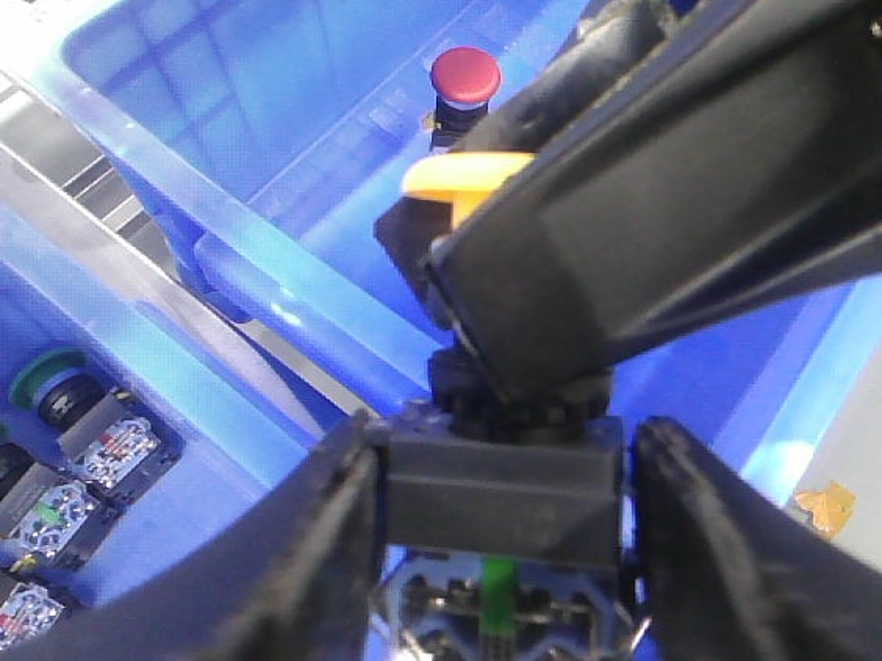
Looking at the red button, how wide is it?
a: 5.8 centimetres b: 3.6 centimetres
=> b
